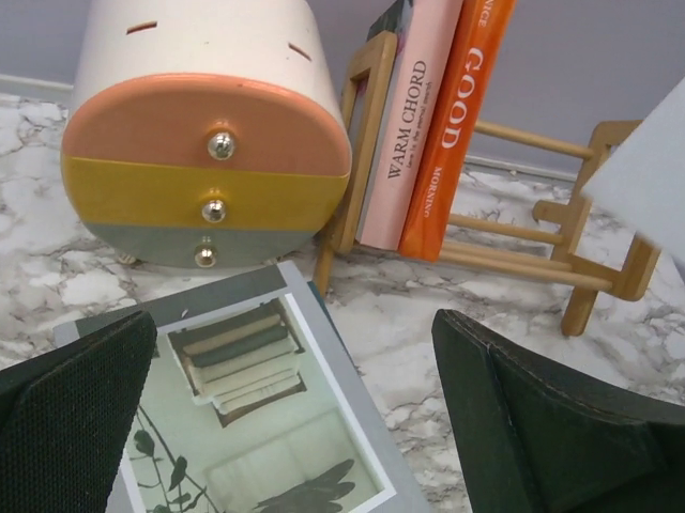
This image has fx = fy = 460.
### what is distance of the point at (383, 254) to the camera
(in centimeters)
About 59.2 centimeters.

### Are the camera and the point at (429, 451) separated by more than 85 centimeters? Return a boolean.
False

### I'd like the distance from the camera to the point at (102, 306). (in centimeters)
About 44.6 centimeters.

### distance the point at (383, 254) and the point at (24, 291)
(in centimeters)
About 39.7 centimeters.

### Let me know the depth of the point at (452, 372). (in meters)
About 0.132 meters.

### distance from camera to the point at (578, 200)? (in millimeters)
About 633 millimeters.

